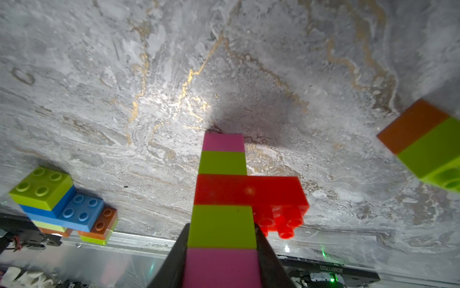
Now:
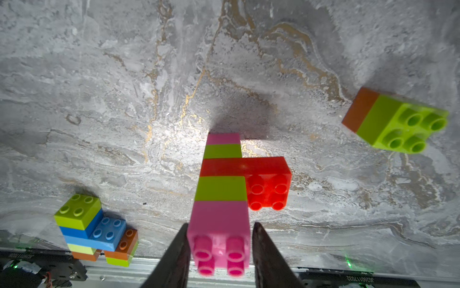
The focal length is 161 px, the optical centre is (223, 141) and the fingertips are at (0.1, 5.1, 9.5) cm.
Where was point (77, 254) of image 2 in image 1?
[44, 230]
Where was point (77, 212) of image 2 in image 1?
[40, 192]
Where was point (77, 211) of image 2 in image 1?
[40, 190]
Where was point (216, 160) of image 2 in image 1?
[215, 178]
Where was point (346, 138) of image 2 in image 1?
[374, 153]
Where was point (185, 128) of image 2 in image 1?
[183, 112]
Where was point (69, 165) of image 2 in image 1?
[26, 134]
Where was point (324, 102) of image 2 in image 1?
[367, 109]
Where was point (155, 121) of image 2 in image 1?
[143, 97]
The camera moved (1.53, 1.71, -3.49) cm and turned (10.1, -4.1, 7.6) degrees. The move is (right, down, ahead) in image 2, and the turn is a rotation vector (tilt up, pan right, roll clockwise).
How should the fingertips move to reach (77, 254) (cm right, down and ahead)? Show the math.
Match in image 1: (44, 230)
Lens distortion: small
With the camera's turn undone = (44, 230) rotated by (-10.1, 4.1, -7.6) degrees = (62, 287)
Parallax in y = 287 - 254 = 33 px
Pixels from centre = 287 - 141 = 146 px
Depth = (focal length × move down - pixels from centre × move ahead) / parallax = (161 × 1.71 - 146 × (-3.49)) / 33 = (275.31 - (-509.54)) / 33 = 784.85 / 33 = 23.8 cm
Right of the camera ≈ -21.5 cm
Down from the camera ≈ 15.7 cm
Offset = (right, down, depth) - fingertips = (-21.5, 15.7, 23.8) - (0.1, 5.1, 9.5) = (-21.6, 10.6, 14.3) cm
Between the fingers? no
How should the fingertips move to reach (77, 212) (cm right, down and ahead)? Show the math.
Match in image 1: (40, 192)
Lens distortion: small
With the camera's turn undone = (40, 192) rotated by (-10.1, 4.1, -7.6) degrees = (61, 244)
Parallax in y = 244 - 212 = 32 px
Pixels from centre = 244 - 141 = 103 px
Depth = (focal length × move down - pixels from centre × move ahead) / parallax = (161 × 1.71 - 103 × (-3.49)) / 32 = (275.31 - (-359.47)) / 32 = 634.78 / 32 = 19.8 cm
Right of the camera ≈ -17.9 cm
Down from the camera ≈ 8.2 cm
Offset = (right, down, depth) - fingertips = (-17.9, 8.2, 19.8) - (0.1, 5.1, 9.5) = (-18.0, 3.1, 10.3) cm
Between the fingers? no
